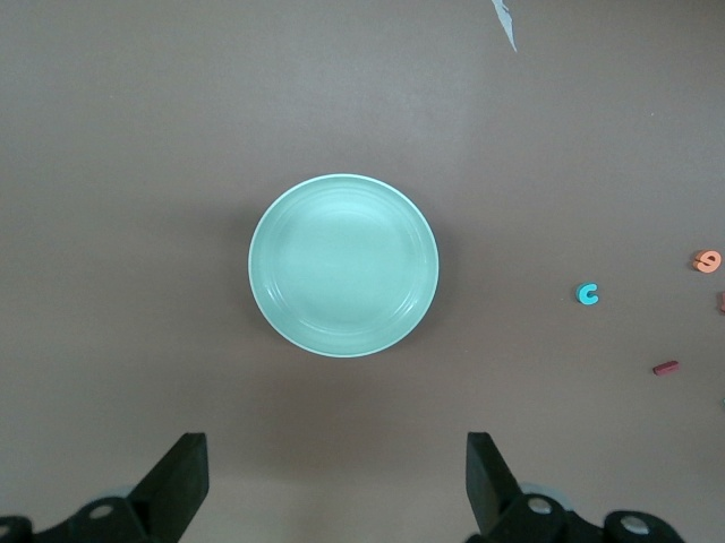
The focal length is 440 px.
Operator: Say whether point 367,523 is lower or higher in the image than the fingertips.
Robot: Lower.
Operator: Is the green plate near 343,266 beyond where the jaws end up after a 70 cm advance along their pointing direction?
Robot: No.
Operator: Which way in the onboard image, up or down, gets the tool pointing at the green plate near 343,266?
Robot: Up.
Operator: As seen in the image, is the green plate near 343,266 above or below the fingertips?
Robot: Above.
